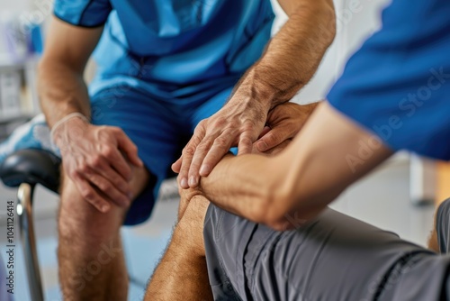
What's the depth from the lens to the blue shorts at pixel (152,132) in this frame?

Looks like 2288 mm.

